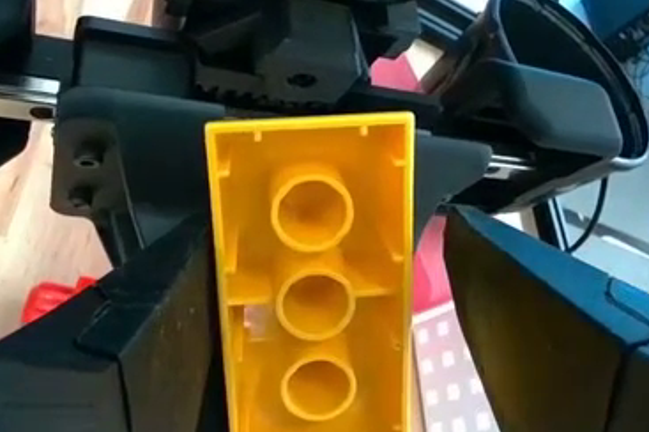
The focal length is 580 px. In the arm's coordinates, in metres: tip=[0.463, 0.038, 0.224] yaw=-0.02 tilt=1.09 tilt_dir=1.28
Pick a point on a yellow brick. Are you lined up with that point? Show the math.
Yellow brick: at (312, 289)
Going straight down, the gripper lands at: (346, 241)
Error right in the image ≈ -0.009 m
Error up in the image ≈ -0.012 m
Image right, in the arm's axes = (cos(yaw), sin(yaw)) = (cos(-0.02), sin(-0.02)) = (1.000, -0.020)
Image up, in the arm's axes = (-sin(yaw), cos(yaw)) = (0.020, 1.000)
Move = error right × image right + error up × image up = -0.009 × (1.000, -0.020) + (-0.012) × (0.020, 1.000) = (-0.009, -0.012) m
Target = tip + move = (0.463, 0.038) + (-0.009, -0.012) = (0.454, 0.026) m
Length of the move = √((-0.009)² + (-0.012)²) = 0.015 m
Lined up (within 0.02 m)? 0.015 < 0.02, so yes
